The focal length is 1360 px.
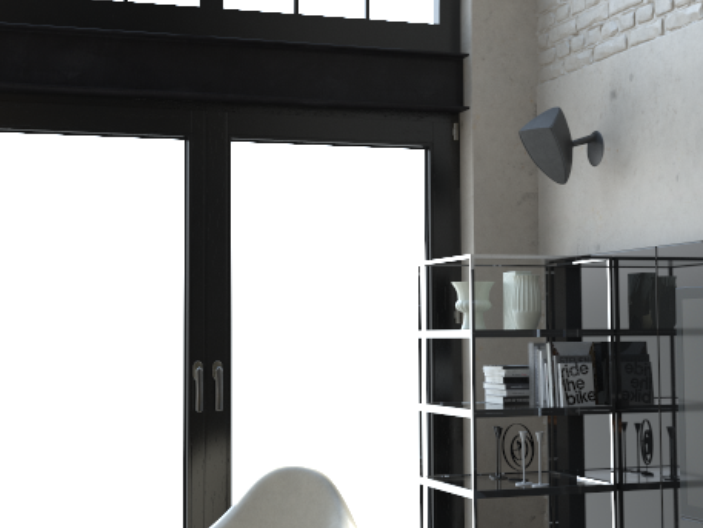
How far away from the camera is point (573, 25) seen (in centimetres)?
566

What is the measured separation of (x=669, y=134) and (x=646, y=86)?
0.84 ft

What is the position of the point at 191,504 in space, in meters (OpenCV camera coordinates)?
(-0.65, 0.97, 5.55)

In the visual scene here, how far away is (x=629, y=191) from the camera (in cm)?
519

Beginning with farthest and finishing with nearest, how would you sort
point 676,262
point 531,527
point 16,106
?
point 531,527, point 16,106, point 676,262

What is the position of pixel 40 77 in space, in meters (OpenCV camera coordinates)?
(-1.23, -0.74, 5.42)

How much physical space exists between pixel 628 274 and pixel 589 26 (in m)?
1.13

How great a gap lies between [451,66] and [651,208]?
1.33m

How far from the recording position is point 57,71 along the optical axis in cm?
544

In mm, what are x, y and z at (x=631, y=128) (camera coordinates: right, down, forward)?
(1073, -519, 5181)

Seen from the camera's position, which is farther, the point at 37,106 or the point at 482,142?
the point at 482,142

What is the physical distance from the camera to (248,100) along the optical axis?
5677 millimetres

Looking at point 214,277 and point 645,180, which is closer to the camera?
point 645,180

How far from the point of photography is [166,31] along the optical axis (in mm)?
5611

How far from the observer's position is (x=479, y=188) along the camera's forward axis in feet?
19.3

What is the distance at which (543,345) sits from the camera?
209 inches

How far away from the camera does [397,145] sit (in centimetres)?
592

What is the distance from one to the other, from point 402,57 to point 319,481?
194 cm

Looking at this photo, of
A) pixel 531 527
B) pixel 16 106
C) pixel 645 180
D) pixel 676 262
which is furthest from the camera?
pixel 531 527

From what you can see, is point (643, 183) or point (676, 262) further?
point (643, 183)

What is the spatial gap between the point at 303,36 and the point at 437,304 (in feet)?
4.23

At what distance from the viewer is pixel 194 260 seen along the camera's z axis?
561cm

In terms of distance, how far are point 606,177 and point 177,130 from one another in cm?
176
